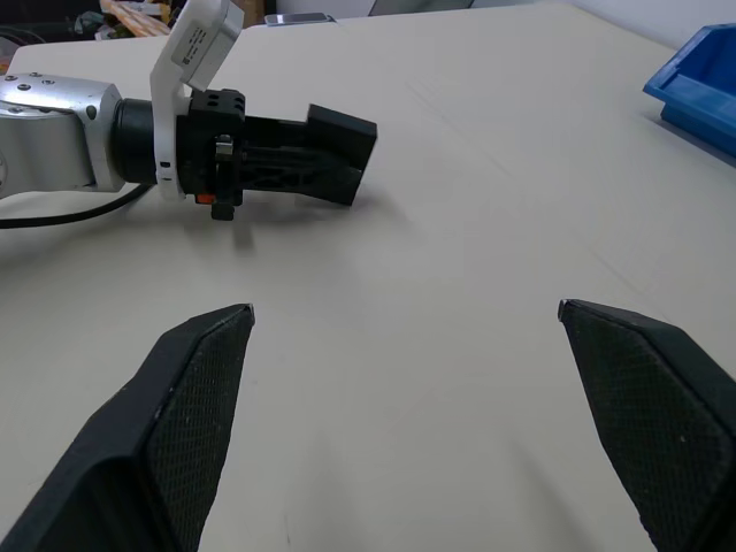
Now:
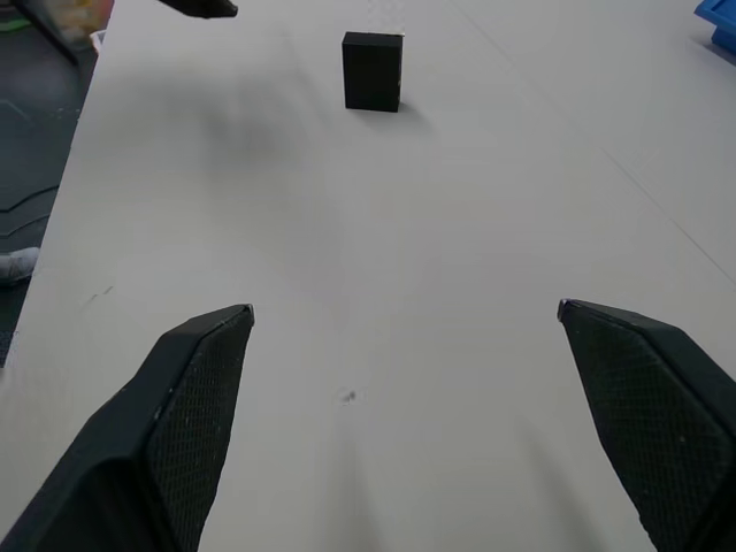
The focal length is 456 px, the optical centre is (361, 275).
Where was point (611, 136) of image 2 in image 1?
[588, 230]
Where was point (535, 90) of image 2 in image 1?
[496, 178]
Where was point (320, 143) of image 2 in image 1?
[256, 259]
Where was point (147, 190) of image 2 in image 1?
[19, 343]
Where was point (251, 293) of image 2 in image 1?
hidden
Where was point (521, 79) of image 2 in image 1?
[479, 166]
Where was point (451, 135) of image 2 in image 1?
[413, 239]
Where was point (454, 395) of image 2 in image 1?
out of view
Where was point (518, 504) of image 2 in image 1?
out of view
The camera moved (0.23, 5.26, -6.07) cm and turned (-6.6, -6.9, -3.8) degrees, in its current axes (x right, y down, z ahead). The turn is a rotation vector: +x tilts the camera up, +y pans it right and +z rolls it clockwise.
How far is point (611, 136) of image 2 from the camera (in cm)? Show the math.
Same point in image 1: (588, 230)
Lens distortion: small
Corrected for the turn = (588, 230) rotated by (6.6, 6.9, 3.8) degrees = (671, 189)
Disparity in x = 671 - 611 = 60 px
Pixels from centre = 671 - 361 = 310 px
Depth = (focal length × move right - pixels from centre × move ahead) / disparity = (456 × 0.23 - 310 × (-6.07)) / 60 = (104.88 - (-1881.7)) / 60 = 1986.58 / 60 = 33.1 cm
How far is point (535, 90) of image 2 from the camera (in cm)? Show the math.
Same point in image 1: (496, 178)
Lens distortion: small
Corrected for the turn = (496, 178) rotated by (6.6, 6.9, 3.8) degrees = (572, 127)
Disparity in x = 572 - 535 = 37 px
Pixels from centre = 572 - 361 = 211 px
Depth = (focal length × move right - pixels from centre × move ahead) / disparity = (456 × 0.23 - 211 × (-6.07)) / 37 = (104.88 - (-1280.77)) / 37 = 1385.65 / 37 = 37.5 cm
